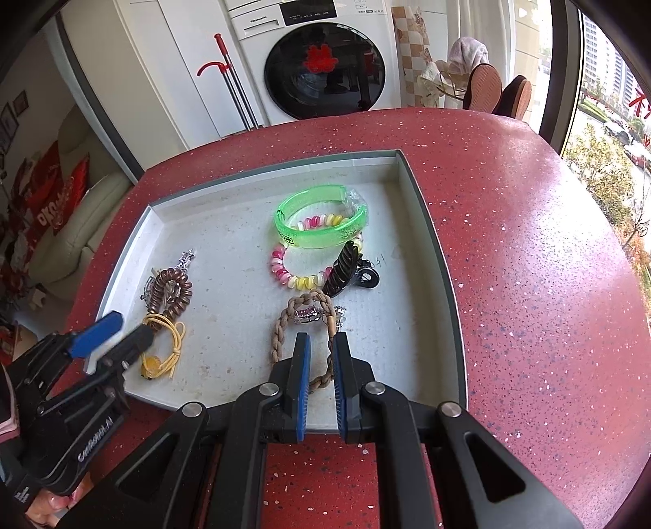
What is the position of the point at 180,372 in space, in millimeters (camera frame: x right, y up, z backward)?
(-106, -73, -161)

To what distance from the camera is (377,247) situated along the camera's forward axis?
0.602ft

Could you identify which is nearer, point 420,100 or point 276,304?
point 276,304

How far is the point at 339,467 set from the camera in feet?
0.376

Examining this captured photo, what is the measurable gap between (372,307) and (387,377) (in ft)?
0.152

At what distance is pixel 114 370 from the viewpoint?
4.33 inches

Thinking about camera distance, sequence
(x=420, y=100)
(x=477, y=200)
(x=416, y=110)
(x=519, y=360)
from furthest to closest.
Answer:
(x=420, y=100) → (x=416, y=110) → (x=477, y=200) → (x=519, y=360)

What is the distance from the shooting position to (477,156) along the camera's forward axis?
22.8 cm

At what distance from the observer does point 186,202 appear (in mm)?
247

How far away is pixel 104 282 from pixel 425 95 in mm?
1039

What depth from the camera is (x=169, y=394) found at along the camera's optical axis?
154 millimetres

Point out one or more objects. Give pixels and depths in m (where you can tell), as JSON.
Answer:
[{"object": "pink-and-yellow spiral bracelet", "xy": [285, 276]}, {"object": "translucent green plastic bangle", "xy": [317, 240]}, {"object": "small purple rhinestone clip", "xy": [308, 315], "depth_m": 0.151}]

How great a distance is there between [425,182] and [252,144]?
26.4 centimetres

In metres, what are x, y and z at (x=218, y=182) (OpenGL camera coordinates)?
(-0.104, 0.099, -0.232)

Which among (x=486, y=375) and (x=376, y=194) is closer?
(x=486, y=375)

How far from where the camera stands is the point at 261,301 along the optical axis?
179 millimetres

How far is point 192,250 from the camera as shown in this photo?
0.225m

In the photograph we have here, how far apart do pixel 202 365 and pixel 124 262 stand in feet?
0.518
